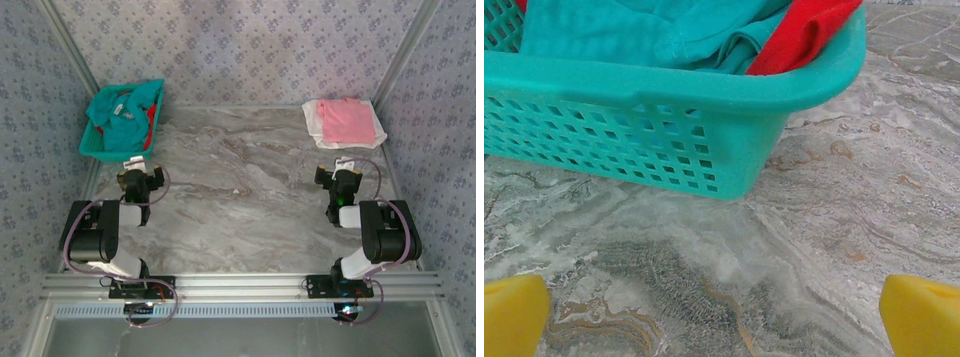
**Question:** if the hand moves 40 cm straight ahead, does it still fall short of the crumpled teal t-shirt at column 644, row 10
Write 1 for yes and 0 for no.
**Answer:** 0

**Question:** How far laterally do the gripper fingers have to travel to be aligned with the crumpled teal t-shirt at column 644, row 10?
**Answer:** left: 4.7 cm

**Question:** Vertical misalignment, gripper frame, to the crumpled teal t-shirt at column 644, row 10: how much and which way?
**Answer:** up: 7.1 cm

